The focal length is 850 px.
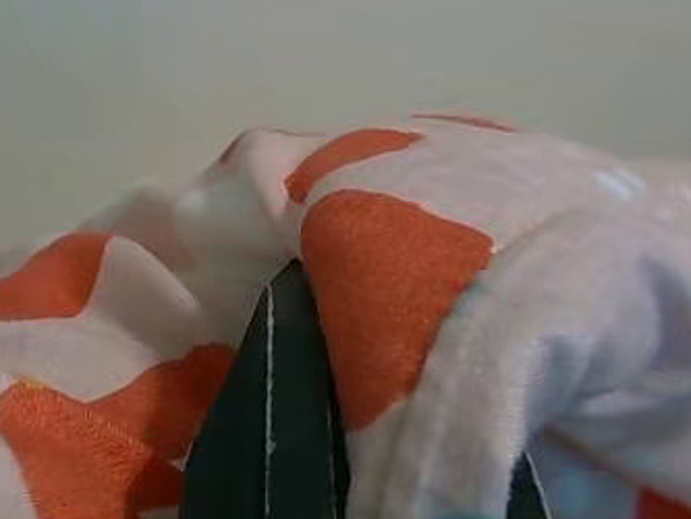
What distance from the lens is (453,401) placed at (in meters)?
0.068

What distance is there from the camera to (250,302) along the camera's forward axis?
0.119 meters

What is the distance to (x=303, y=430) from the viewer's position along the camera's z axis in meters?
0.073

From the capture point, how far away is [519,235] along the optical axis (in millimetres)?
86

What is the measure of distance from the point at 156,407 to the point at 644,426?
0.176ft

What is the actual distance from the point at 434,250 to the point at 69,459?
0.041m

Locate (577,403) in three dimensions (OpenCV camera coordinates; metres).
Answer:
(0.022, 0.014, 0.085)

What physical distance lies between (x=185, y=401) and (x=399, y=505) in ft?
0.140

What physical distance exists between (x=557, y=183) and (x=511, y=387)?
0.133ft

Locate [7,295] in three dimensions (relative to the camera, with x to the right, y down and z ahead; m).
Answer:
(-0.052, 0.006, 0.127)

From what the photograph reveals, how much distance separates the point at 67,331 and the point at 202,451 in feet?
0.160

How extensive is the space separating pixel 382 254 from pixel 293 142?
0.161 feet

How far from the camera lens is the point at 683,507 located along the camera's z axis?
10.7 cm

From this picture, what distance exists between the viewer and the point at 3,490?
0.078 metres

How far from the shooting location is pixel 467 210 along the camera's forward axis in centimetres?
8.8

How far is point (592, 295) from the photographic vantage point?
0.080 m

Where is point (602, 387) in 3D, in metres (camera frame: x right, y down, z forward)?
(0.025, 0.012, 0.085)

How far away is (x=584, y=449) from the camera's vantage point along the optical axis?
9.7 centimetres
